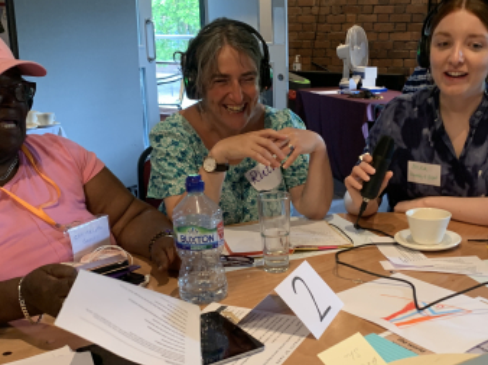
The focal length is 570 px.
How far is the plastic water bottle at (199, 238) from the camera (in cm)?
121.5
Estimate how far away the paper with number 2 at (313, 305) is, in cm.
101.7
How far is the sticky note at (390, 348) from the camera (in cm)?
96.4
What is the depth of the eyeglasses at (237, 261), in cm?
139.0
